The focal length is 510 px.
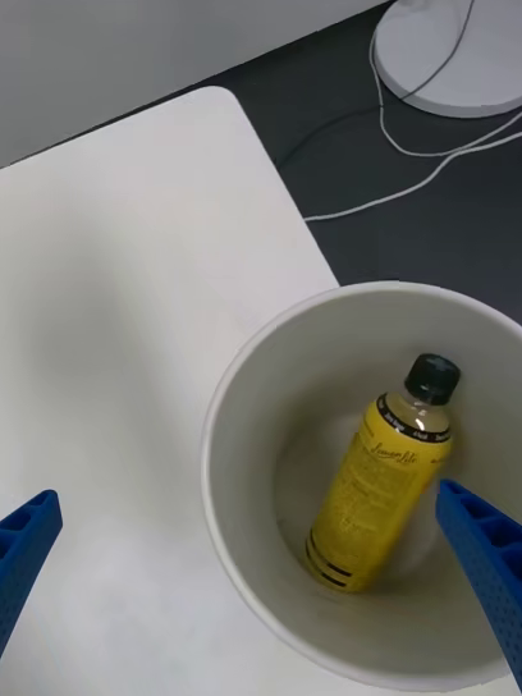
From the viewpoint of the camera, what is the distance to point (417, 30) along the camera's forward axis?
1.612m

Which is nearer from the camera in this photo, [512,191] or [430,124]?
[512,191]

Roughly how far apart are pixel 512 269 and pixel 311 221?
55.1cm

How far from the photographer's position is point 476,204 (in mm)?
1417

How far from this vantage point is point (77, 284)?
1.929 feet

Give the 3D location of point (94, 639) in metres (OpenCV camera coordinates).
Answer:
(-0.152, 0.266, 0.448)

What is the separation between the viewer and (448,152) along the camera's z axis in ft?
4.889

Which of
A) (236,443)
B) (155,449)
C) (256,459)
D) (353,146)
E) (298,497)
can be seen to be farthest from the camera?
(353,146)

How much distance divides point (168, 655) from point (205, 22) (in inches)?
63.02

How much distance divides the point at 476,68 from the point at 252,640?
66.80 inches

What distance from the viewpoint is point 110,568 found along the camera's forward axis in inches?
18.48

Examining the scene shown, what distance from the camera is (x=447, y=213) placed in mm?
1416

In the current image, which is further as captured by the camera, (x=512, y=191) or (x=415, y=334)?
(x=512, y=191)

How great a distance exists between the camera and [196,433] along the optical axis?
510mm

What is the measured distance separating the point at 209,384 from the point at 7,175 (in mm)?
413

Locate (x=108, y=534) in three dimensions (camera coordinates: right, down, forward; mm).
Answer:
(-148, 181, 481)

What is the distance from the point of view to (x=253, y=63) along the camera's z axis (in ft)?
5.634

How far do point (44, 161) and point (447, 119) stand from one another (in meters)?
1.304

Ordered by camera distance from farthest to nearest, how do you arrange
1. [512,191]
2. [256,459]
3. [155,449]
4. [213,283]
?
[512,191] → [213,283] → [155,449] → [256,459]

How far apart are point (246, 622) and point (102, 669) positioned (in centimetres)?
13.5

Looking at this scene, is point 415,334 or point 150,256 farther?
point 150,256

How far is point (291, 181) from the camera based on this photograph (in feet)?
4.973

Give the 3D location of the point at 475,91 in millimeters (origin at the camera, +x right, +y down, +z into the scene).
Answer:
(641, -768, 1513)
